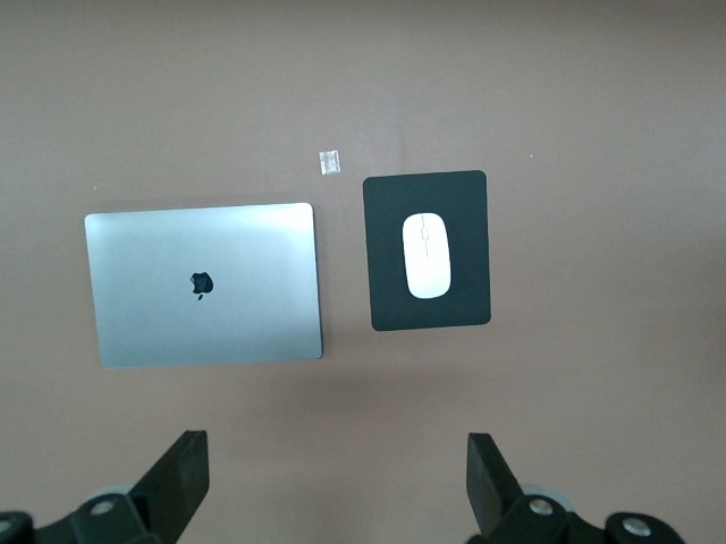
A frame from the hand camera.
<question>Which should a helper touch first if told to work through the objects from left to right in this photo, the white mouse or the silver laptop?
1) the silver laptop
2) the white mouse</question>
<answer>1) the silver laptop</answer>
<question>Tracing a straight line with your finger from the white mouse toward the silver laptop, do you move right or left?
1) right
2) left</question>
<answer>2) left</answer>
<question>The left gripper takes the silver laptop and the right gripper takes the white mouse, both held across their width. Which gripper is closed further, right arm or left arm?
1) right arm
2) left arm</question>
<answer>1) right arm</answer>
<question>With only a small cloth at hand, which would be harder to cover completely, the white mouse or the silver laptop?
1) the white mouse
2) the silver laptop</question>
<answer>2) the silver laptop</answer>
